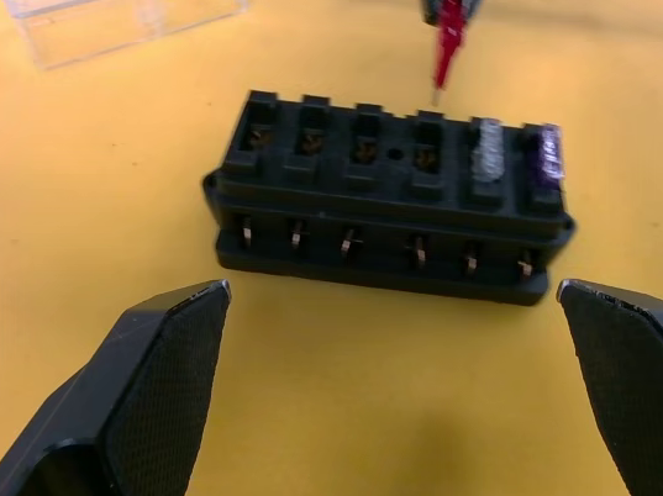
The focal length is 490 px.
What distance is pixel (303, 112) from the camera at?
141 millimetres from the camera.
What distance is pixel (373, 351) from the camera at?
130 millimetres from the camera.
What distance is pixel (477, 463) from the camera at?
108 millimetres from the camera.
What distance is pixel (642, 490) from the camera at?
71 millimetres from the camera.
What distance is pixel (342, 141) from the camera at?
137 millimetres from the camera.
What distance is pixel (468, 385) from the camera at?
121 millimetres from the camera.
